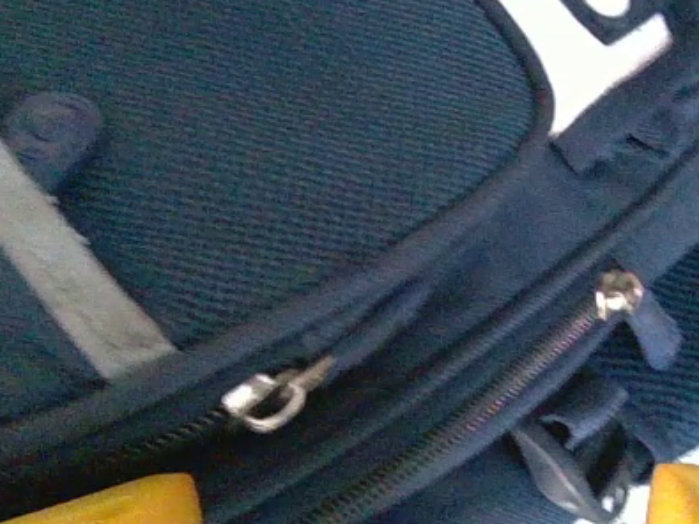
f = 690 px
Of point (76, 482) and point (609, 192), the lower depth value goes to point (76, 482).
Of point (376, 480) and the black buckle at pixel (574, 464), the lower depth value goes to point (376, 480).
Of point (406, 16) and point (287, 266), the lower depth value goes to point (287, 266).
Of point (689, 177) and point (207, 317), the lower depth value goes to point (207, 317).
